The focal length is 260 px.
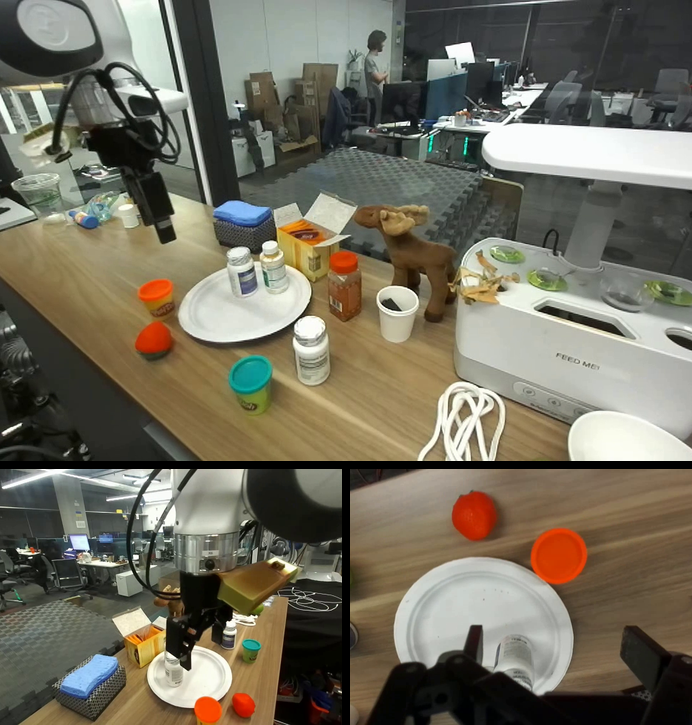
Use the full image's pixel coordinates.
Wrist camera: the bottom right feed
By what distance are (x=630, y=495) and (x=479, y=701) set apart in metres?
0.266

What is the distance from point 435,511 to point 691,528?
0.274m

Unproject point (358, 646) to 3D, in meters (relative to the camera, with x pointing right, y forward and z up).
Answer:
(-0.222, 0.342, -0.068)

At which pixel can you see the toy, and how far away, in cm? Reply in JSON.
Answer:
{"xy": [474, 516], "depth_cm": 24.2}

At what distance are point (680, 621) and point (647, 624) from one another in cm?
3.8

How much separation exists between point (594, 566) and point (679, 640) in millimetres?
149

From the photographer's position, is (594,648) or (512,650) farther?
(594,648)

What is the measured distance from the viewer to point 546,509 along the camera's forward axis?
28.2 cm

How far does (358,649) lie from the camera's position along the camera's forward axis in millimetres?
344

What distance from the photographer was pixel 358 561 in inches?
11.83

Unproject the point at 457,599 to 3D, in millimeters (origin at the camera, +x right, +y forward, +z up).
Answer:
(-78, 315, -4)

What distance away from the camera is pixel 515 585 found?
0.299 metres

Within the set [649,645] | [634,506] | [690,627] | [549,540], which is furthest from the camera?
[690,627]

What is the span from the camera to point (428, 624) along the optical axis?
0.327 m

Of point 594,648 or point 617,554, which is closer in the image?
point 617,554

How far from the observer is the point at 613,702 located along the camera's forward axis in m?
0.094

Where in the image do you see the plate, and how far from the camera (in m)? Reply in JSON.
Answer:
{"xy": [453, 607], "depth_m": 0.319}

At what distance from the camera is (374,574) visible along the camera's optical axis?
0.306 m

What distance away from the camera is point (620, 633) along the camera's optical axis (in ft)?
1.100
